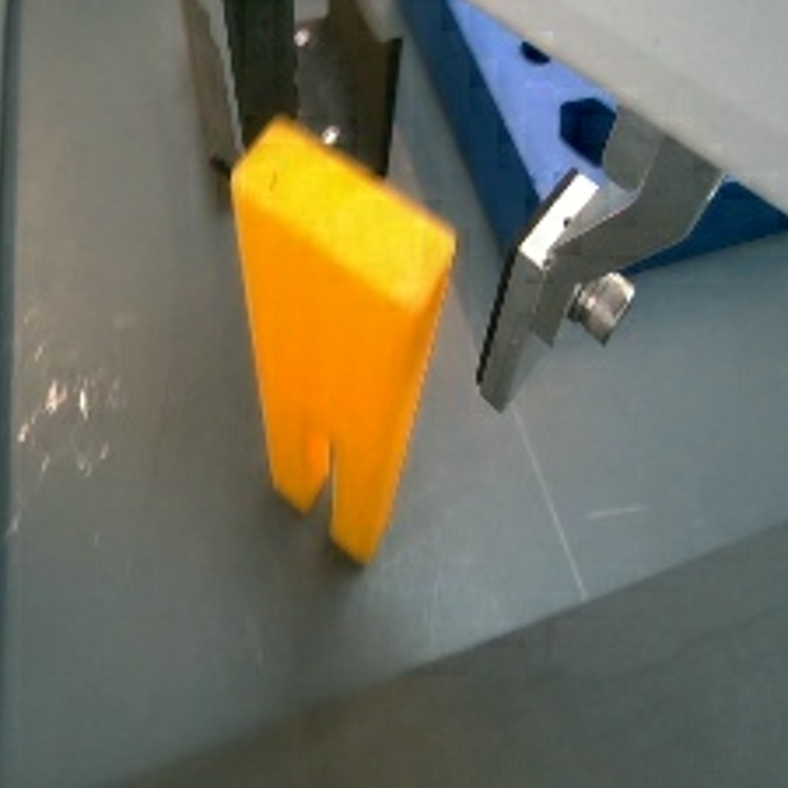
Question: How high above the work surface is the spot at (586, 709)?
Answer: About 4.0 centimetres

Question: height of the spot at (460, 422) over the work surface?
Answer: About 0.0 centimetres

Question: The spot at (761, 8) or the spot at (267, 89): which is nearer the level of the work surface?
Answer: The spot at (267, 89)

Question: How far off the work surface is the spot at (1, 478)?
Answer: About 0.0 centimetres

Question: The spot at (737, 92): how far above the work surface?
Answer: About 20.6 centimetres

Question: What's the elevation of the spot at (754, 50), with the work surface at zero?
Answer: About 21.0 centimetres

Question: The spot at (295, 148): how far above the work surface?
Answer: About 15.0 centimetres

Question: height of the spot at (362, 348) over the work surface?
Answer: About 12.8 centimetres

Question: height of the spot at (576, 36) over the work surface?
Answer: About 20.2 centimetres

